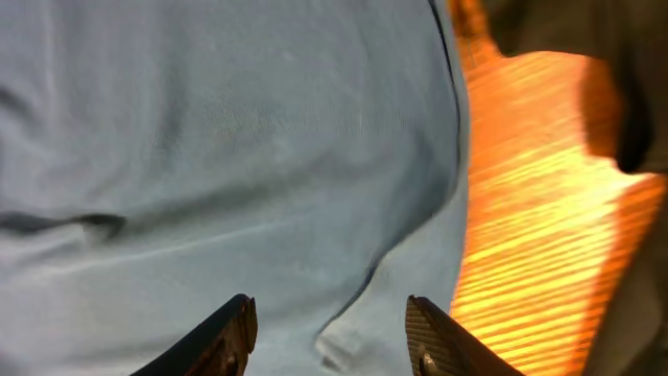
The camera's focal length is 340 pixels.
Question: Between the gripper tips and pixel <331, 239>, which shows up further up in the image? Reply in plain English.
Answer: Pixel <331, 239> is further up in the image.

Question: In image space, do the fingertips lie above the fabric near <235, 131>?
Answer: No.

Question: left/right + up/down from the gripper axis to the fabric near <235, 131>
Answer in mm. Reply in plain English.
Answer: Relative to where the gripper currently aims, the fabric near <235, 131> lies 57 mm left and 18 mm up.

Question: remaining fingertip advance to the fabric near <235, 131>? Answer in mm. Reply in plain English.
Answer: The along-axis distance from the fingertips to the fabric near <235, 131> works out to 122 mm.

